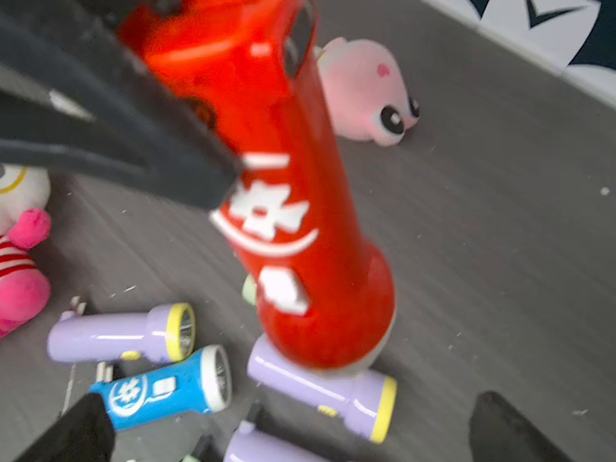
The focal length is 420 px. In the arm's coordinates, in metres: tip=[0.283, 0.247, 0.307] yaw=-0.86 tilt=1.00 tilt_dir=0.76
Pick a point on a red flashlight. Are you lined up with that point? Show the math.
Red flashlight: at (280, 159)
Spot straight below the gripper: (326, 432)
Gap right in the image ≈ -0.003 m
Gap up in the image ≈ 0.039 m
Image right, in the arm's axes = (cos(yaw), sin(yaw)) = (cos(-0.86), sin(-0.86)) = (0.652, -0.758)
Image up, in the arm's axes = (-sin(yaw), cos(yaw)) = (0.758, 0.652)
Move = gap right × image right + gap up × image up = -0.003 × (0.652, -0.758) + 0.039 × (0.758, 0.652) = (0.028, 0.028) m
Goal = tip + move = (0.283, 0.247) + (0.028, 0.028) = (0.311, 0.275) m
Length of the move = √(0.028² + 0.028²) = 0.040 m
Lined up (within 0.02 m)? 0.040 ≥ 0.02, so no
